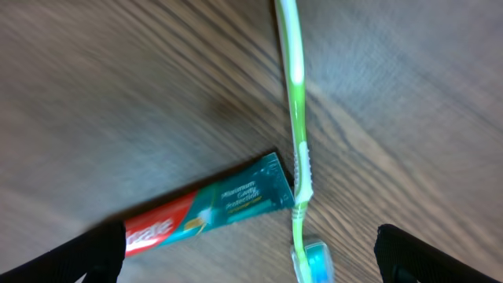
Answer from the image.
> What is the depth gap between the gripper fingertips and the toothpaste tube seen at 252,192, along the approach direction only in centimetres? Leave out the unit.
4.7
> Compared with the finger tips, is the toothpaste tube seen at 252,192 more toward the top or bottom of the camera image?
top
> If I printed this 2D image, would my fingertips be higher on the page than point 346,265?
yes
